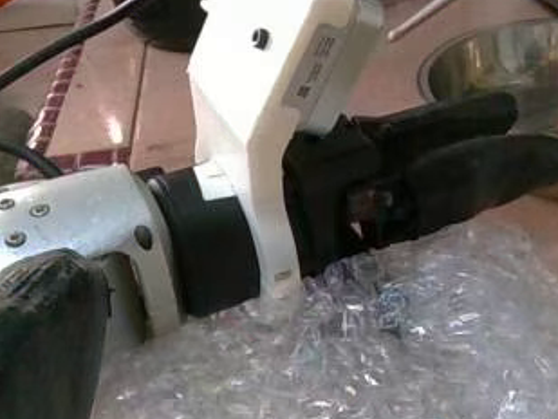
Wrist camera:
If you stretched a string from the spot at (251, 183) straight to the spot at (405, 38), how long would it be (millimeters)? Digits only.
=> 305
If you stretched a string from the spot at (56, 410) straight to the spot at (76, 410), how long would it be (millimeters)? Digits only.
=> 7
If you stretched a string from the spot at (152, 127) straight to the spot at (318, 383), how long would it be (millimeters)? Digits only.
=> 248
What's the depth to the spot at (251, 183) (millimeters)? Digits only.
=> 197
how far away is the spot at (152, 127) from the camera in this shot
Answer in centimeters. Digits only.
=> 40.6
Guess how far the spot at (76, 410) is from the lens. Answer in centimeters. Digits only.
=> 8.4
